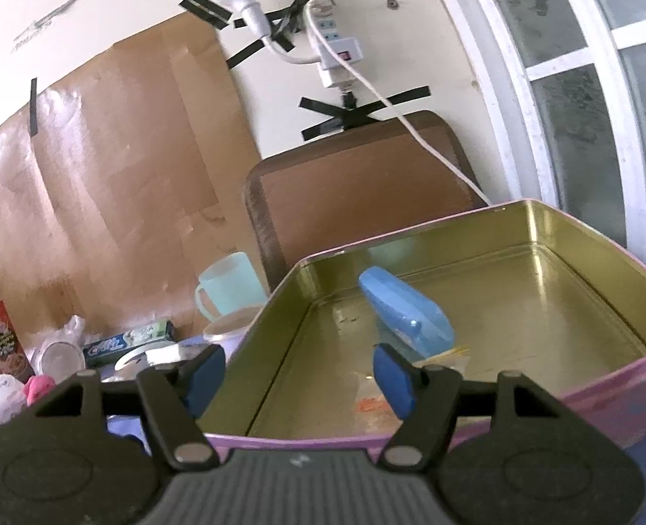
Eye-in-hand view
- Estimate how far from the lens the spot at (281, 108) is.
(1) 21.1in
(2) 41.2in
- 1
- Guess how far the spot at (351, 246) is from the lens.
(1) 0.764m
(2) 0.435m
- 2
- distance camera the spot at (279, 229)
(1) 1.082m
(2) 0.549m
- 2
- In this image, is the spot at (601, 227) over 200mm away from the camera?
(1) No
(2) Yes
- 2
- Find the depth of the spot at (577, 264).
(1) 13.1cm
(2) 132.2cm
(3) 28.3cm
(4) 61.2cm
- 3
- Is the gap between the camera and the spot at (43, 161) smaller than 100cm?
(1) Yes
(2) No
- 1
